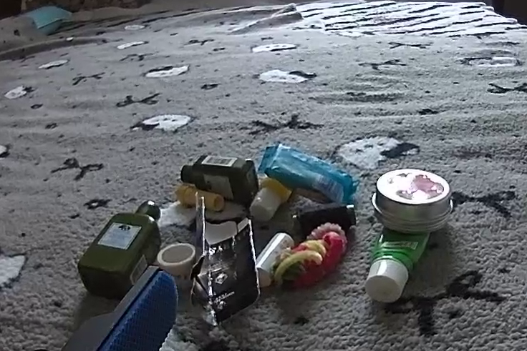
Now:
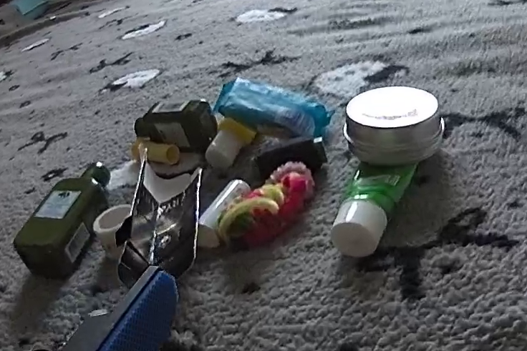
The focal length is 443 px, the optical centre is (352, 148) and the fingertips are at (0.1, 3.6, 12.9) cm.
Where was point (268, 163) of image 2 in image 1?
[308, 221]
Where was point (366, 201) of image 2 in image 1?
[393, 260]
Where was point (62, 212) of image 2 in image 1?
[126, 244]
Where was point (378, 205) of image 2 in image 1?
[402, 264]
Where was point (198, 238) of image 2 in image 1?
[258, 279]
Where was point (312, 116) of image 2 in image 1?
[342, 184]
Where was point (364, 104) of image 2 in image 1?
[391, 182]
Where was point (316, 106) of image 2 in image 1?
[345, 176]
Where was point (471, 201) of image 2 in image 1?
[470, 265]
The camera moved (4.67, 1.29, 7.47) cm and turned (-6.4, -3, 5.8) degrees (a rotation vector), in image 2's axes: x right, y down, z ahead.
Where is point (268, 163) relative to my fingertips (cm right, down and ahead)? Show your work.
In image 1: (308, 221)
Lens distortion: small
With the camera's turn undone = (308, 221) rotated by (6.4, 3, -5.8) degrees = (337, 174)
Shift in x = 337 - 268 = 69 px
Pixels from centre = 337 - 352 = -15 px
Depth = (focal length * move right - pixels from centre * move ahead) / shift = (443 * 4.67 - (-15) * 7.47) / 69 = (2068.81 - (-112.05)) / 69 = 2180.86 / 69 = 31.6 cm
Right of the camera = (x - centre x) * depth / focal length = (268 - 352) * 31.6 / 443 = -6.0 cm
Down from the camera = (y - centre y) * depth / focal length = (163 - 148) * 31.6 / 443 = 1.1 cm
From the fingertips = (right, down, depth) - fingertips = (-6.0, 1.1, 31.6) - (0.1, 3.6, 12.9) = (-6.1, -2.5, 18.7) cm
Would closing now pinch that exact spot? no
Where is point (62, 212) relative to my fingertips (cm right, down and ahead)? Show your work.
In image 1: (126, 244)
Lens distortion: too large to triangulate
Depth ~ 26.5 cm
Right of the camera ~ -20.8 cm
Down from the camera ~ 4.6 cm
From the fingertips = (right, down, depth) - fingertips = (-20.8, 4.6, 26.5) - (0.1, 3.6, 12.9) = (-20.9, 1.0, 13.6) cm
Would closing now pinch that exact spot? no
